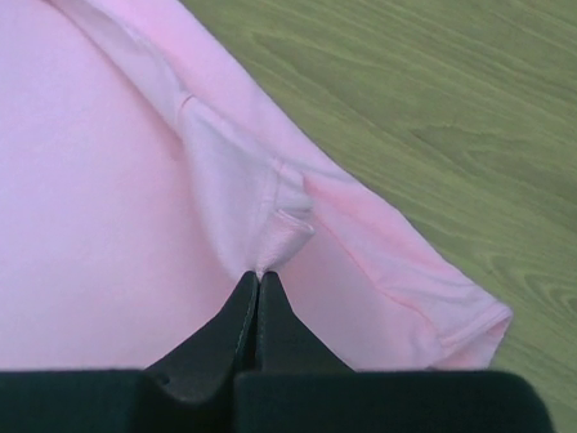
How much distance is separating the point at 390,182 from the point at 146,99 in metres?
0.175

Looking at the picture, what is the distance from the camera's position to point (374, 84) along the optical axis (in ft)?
1.174

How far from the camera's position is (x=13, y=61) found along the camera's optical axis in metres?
0.357

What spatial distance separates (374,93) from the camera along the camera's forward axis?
1.167ft

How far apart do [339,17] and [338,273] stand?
194 millimetres

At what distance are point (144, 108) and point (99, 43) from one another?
0.065 meters

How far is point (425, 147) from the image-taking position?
34.2 centimetres

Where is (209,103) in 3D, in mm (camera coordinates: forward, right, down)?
(341, -53, -76)

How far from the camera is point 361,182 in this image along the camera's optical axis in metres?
0.333

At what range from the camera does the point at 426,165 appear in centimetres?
33.8

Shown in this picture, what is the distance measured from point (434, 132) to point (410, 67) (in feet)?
0.173

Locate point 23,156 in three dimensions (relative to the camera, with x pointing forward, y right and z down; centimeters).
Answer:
(33.4, -17.6, -4.0)

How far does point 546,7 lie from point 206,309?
33.3cm

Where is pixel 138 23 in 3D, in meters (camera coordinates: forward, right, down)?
(0.364, -0.108, -0.139)

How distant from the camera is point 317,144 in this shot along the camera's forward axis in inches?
13.45

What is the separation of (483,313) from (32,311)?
26.8cm

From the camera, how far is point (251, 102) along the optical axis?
0.341 meters

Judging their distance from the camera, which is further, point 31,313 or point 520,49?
point 520,49

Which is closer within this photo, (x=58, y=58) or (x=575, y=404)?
(x=575, y=404)

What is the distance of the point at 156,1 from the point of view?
0.373 metres

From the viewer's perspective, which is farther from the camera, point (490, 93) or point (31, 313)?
point (490, 93)
